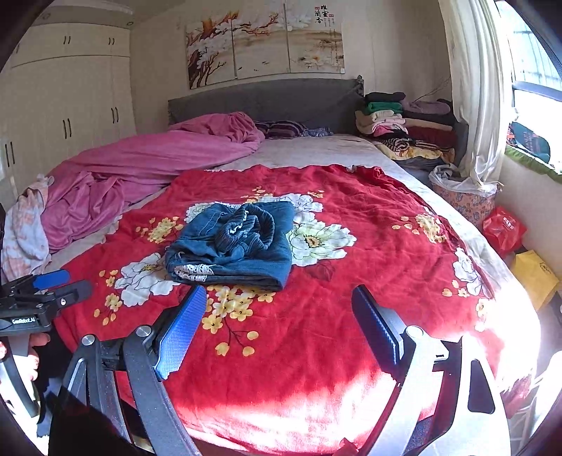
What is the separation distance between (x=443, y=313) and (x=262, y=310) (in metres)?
0.230

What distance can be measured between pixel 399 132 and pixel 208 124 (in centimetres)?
142.4

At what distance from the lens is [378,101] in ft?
4.809

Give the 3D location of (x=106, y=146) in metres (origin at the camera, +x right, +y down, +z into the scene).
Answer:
(-0.698, -0.345, 0.617)

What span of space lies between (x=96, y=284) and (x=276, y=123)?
1.894 meters

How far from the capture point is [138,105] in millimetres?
2109

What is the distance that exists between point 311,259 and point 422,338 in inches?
10.13

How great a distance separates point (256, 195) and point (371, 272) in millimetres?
375

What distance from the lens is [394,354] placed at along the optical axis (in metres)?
0.062

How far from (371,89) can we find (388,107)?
0.663 metres

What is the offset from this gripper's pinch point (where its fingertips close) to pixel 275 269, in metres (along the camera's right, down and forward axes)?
(-0.006, 0.013, 0.146)

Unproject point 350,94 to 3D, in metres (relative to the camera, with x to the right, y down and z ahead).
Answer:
(0.711, -1.359, 1.758)

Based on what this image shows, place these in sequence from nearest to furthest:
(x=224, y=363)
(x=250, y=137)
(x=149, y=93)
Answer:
(x=224, y=363)
(x=250, y=137)
(x=149, y=93)

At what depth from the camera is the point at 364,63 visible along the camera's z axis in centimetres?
170.2

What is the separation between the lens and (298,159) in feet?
3.283

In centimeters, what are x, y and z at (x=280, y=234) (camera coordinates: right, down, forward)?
(0.2, 0.6, 34.3)

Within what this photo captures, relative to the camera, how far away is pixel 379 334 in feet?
0.252

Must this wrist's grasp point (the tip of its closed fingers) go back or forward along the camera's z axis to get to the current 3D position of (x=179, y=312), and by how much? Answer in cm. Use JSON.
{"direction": "back", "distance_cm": 4.3}

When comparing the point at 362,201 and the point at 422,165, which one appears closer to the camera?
the point at 362,201

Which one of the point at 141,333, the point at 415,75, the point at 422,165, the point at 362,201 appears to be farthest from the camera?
the point at 415,75

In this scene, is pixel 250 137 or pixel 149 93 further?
pixel 149 93

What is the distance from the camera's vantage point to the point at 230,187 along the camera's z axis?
25.82 inches

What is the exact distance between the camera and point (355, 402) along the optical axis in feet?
0.479

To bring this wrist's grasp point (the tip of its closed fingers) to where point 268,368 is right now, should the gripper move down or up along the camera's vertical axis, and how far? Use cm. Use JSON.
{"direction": "down", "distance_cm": 10.4}

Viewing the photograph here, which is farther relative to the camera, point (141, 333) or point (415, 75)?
point (415, 75)

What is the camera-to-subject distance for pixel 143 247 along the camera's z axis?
1.305 feet

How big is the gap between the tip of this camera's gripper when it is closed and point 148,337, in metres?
0.082
